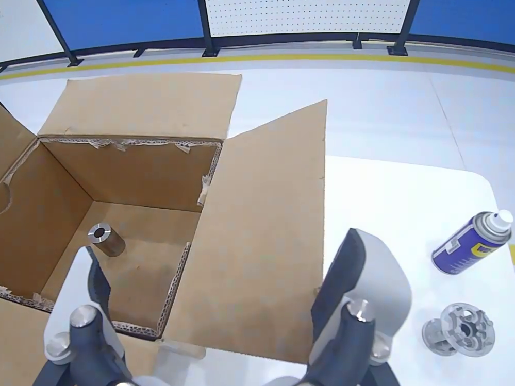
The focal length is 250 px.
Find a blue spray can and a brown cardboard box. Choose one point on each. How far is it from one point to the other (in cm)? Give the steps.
Blue spray can: pixel (485, 232), depth ~ 26.0 cm
Brown cardboard box: pixel (217, 220), depth ~ 23.3 cm
Offset across the image ~ 30.3 cm
Depth offset = 26.0 - 23.3 = 2.7 cm
Total distance = sqrt(offset across the image**2 + depth offset**2) = sqrt(30.3**2 + 2.7**2) = 30.4 cm
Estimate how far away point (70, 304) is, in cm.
8.5
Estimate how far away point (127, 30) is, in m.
2.164
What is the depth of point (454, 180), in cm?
40.4
